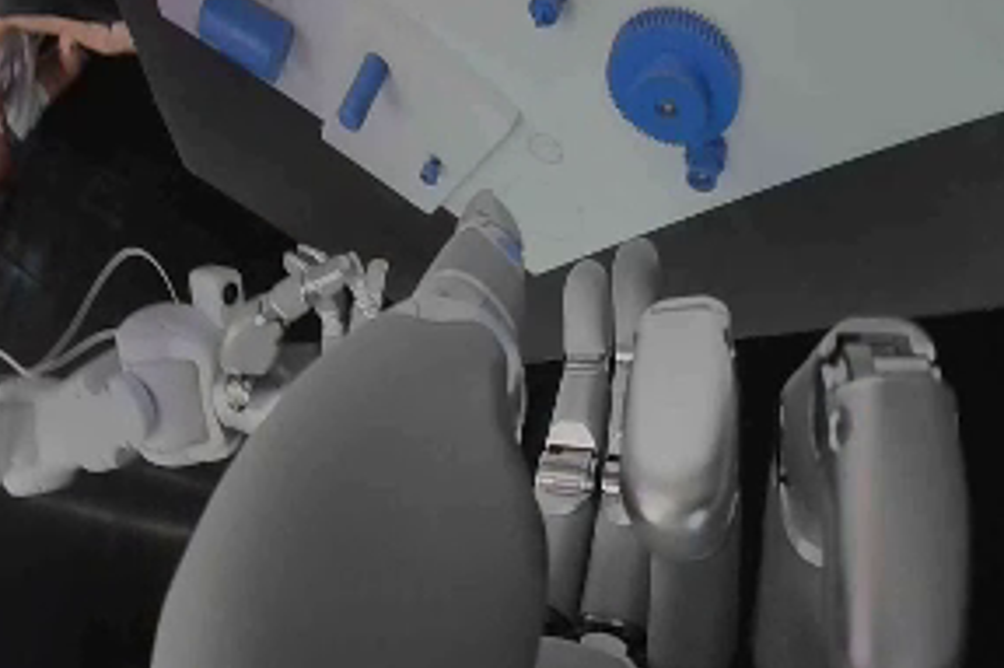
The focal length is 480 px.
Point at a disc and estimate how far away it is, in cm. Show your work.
Pixel: (669, 82)
Edge pixels: (675, 12), (675, 141)
Apparent size = 141 - 12 = 129 px
Real size ≈ 4.7 cm
Depth = focal length · real size / apparent size = 480 · 4.7 / 129 = 17.5 cm
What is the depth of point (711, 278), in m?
0.317
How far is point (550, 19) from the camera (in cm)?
18.3
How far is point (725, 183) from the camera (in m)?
0.234
